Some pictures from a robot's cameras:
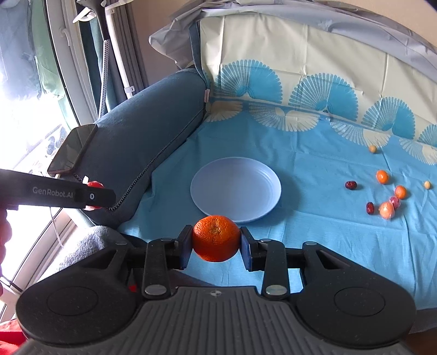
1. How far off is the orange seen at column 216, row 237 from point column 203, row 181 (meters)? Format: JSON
{"estimate_m": 0.351}
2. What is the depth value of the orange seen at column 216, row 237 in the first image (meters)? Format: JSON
{"estimate_m": 0.123}
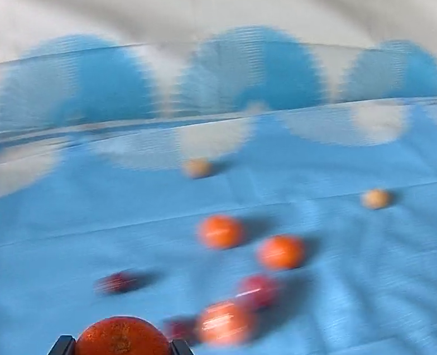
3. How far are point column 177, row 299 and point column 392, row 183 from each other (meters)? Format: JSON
{"estimate_m": 0.339}
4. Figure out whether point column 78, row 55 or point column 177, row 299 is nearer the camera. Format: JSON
{"estimate": "point column 177, row 299"}
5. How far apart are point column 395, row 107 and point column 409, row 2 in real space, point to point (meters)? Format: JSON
{"estimate_m": 0.218}
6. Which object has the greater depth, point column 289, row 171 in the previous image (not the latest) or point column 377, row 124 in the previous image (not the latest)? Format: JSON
{"estimate": "point column 377, row 124 in the previous image (not the latest)"}
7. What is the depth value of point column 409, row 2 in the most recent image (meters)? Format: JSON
{"estimate_m": 0.704}
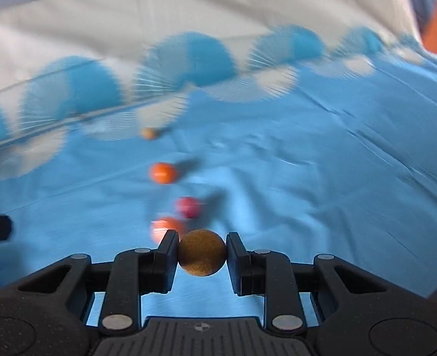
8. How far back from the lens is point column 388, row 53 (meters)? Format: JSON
{"estimate_m": 0.823}
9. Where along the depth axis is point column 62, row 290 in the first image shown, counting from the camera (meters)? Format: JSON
{"estimate_m": 0.046}
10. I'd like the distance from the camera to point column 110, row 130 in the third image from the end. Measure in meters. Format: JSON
{"estimate_m": 0.415}
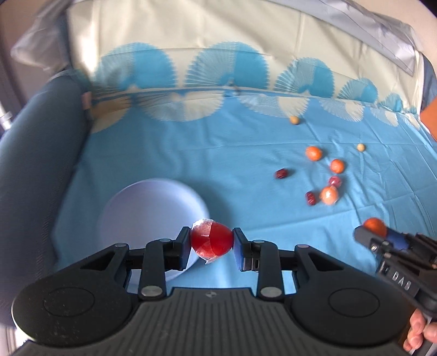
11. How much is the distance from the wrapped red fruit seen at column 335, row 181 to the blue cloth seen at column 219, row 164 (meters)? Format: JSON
{"estimate_m": 0.276}
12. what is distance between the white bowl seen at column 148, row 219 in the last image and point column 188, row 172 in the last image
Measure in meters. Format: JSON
{"estimate_m": 0.139}
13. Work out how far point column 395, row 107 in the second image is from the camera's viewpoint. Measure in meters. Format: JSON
{"estimate_m": 0.715}
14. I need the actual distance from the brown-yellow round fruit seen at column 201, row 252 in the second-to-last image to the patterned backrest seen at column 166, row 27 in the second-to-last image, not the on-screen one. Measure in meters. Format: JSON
{"estimate_m": 0.639}
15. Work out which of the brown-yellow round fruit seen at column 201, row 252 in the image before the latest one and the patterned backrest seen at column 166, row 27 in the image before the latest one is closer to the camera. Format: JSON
{"estimate": "brown-yellow round fruit"}
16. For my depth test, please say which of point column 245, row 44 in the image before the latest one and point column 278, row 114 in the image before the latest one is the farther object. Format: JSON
{"estimate": "point column 245, row 44 in the image before the latest one"}
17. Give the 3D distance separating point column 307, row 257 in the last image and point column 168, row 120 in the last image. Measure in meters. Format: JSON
{"estimate_m": 0.532}
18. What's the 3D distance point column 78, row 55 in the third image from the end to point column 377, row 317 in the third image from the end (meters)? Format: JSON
{"estimate_m": 0.546}
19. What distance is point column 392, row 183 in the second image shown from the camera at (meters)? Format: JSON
{"estimate_m": 0.538}
